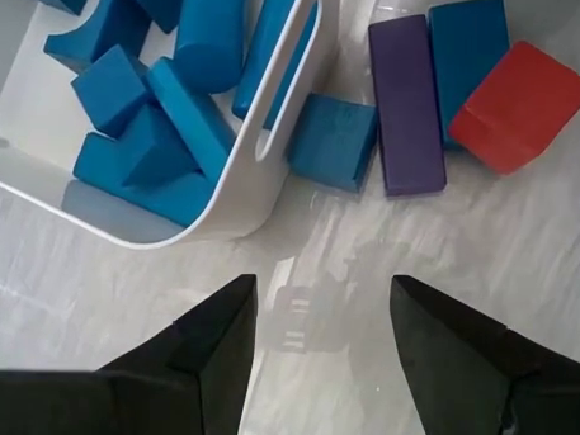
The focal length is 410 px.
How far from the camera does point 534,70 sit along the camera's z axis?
140mm

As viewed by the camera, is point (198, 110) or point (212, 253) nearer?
point (198, 110)

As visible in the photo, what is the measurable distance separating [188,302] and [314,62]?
12.5 centimetres

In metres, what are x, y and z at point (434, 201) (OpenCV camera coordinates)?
(0.064, -0.007, 0.184)

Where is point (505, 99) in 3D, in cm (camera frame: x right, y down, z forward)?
(7.3, -4.0, 14.1)

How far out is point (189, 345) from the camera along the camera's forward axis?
0.221ft

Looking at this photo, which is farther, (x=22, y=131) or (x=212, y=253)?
(x=22, y=131)

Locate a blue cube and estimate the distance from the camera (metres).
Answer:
(334,143), 0.166 metres

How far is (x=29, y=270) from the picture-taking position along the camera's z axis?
222mm

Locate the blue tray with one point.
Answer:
(119, 216)

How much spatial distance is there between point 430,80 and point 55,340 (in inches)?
8.91

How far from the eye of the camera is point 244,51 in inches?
6.95

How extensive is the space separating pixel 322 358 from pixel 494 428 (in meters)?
0.127

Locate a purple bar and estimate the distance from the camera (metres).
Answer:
(406, 107), 0.176 metres

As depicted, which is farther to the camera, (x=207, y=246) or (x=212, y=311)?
(x=207, y=246)

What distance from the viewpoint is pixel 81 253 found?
21.7cm

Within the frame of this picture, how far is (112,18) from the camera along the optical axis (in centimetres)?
19.1

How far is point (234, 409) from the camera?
81 millimetres

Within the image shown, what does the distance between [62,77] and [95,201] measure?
0.346 ft

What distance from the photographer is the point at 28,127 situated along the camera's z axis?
0.751 feet
